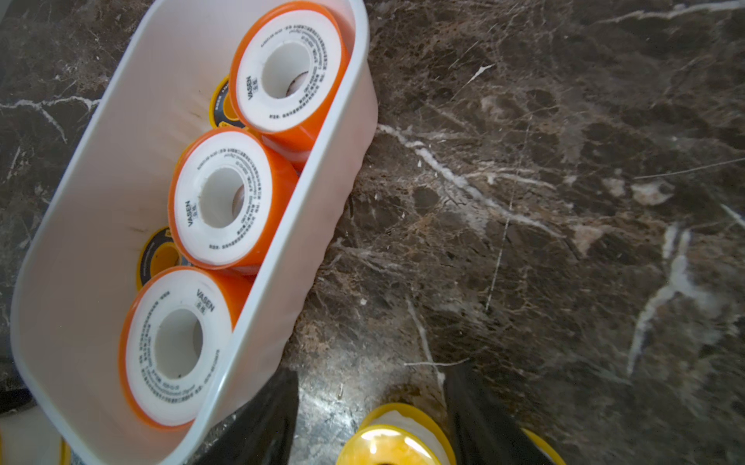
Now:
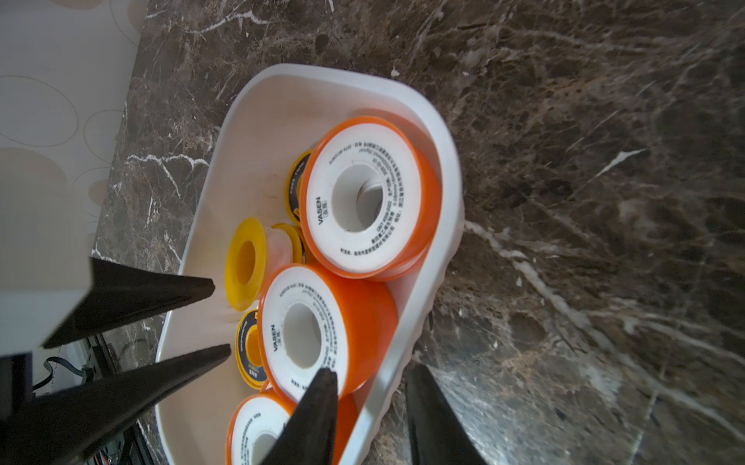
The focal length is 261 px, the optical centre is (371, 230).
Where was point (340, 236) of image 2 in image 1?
[269, 104]
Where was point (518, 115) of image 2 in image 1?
[417, 46]
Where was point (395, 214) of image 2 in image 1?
[320, 76]
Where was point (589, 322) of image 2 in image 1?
[466, 182]
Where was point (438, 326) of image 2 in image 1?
[357, 212]
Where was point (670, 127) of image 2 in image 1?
[506, 50]
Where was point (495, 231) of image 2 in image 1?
[401, 129]
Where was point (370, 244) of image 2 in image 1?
[298, 104]
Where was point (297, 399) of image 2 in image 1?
[215, 261]
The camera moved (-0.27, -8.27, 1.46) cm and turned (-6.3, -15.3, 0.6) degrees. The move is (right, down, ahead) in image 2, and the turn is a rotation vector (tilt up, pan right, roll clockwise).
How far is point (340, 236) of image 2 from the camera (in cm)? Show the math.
Match in image 1: (269, 104)
Lens distortion: small, but non-square pixels can throw off triangulation
Depth ≈ 13.1 cm
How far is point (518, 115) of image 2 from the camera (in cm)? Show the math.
Match in image 1: (417, 46)
Lens distortion: small, but non-square pixels can throw off triangulation
Depth ≈ 14.0 cm
